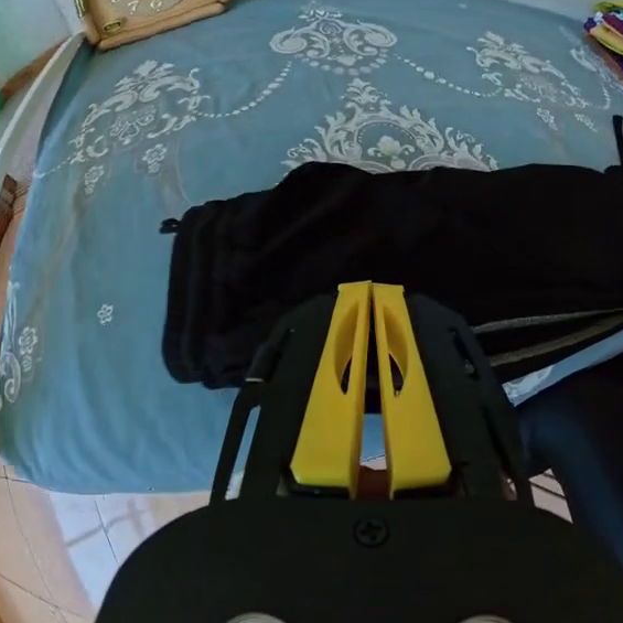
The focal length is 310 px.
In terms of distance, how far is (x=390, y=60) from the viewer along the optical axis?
404mm

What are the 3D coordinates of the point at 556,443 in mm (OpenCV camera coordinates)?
(269, 158, 260)

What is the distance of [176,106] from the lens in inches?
15.96

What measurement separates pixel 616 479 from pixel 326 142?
1.694ft

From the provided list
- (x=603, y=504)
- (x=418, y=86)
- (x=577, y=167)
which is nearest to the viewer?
(x=603, y=504)

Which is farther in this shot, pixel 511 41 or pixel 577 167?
pixel 511 41

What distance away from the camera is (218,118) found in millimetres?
388

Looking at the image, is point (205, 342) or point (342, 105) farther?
point (342, 105)

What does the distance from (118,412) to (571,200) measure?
1.956ft

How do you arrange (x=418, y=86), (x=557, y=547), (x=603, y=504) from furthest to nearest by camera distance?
(x=418, y=86) → (x=603, y=504) → (x=557, y=547)

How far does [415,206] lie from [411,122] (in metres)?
0.173

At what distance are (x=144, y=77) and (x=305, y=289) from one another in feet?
1.804

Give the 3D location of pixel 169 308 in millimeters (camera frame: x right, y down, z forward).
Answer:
(-118, -2, 246)

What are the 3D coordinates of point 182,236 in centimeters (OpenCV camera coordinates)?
(-11.8, -6.5, 26.7)

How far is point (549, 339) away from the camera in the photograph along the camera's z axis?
252 mm

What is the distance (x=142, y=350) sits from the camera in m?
0.303

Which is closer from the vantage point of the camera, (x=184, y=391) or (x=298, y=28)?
(x=184, y=391)

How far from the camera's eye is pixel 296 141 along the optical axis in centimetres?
36.2

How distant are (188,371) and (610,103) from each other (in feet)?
2.983

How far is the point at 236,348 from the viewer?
0.229 metres

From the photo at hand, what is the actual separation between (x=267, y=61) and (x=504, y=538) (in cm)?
60.7

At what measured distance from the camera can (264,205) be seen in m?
0.265

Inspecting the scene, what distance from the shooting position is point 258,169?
35.4 centimetres
